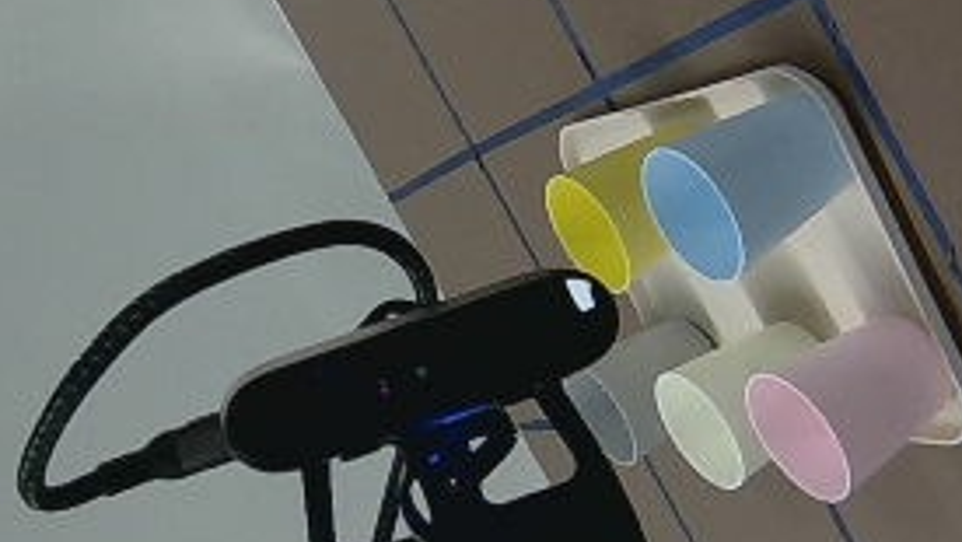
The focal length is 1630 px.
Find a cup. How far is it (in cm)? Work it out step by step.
Pixel: (848, 403)
Endpoints: (775, 457), (924, 329)
Size in the image = √((924 - 775)² + (457 - 329)²) = 196 px
Physical size ≈ 10.2 cm
Distance from the camera = focal length · physical size / size in the image = 1630 · 10.2 / 196 = 84.8 cm
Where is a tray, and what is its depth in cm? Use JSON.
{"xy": [848, 267], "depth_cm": 86.8}
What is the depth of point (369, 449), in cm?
34.5
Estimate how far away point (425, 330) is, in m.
0.343
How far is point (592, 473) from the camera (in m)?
0.330
